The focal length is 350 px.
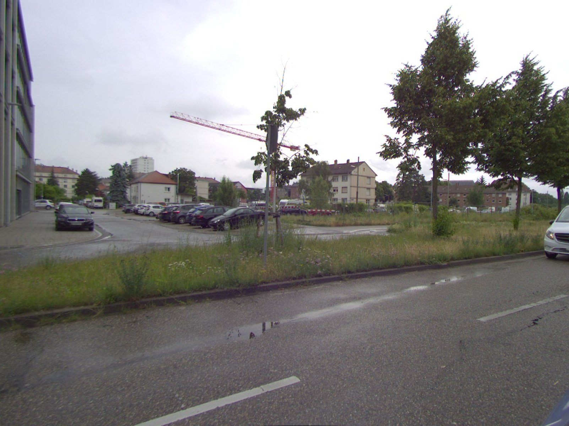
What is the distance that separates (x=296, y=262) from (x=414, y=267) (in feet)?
11.0

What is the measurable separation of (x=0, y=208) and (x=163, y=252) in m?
19.1

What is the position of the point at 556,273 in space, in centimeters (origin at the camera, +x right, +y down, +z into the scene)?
(655, 142, 820)

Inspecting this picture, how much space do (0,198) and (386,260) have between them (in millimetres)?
23191

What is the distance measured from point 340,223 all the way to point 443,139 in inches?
476

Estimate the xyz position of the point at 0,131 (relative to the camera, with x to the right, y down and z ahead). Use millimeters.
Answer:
(-16538, -4582, 21468)

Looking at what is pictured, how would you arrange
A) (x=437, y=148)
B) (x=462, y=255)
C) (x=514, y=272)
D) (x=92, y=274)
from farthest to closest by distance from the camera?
(x=437, y=148), (x=462, y=255), (x=514, y=272), (x=92, y=274)

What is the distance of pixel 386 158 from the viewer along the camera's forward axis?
16723 millimetres

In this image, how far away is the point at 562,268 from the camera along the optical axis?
9177mm

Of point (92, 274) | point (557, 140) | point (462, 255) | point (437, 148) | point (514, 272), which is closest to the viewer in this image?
point (92, 274)

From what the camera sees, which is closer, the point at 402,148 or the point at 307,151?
the point at 307,151

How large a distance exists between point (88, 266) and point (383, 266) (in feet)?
20.8

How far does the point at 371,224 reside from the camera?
2728 centimetres

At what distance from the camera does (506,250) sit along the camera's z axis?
11483 millimetres

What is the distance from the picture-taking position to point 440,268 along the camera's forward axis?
904 centimetres

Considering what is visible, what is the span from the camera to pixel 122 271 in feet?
19.7

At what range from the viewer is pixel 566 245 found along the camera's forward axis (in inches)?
427

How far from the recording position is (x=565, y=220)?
11504 millimetres

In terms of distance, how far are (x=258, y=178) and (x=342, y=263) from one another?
3.84 m

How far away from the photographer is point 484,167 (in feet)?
77.6

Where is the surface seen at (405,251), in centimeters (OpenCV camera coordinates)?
(342, 105, 983)

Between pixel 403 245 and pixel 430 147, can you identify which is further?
pixel 430 147

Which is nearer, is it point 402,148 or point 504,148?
point 402,148
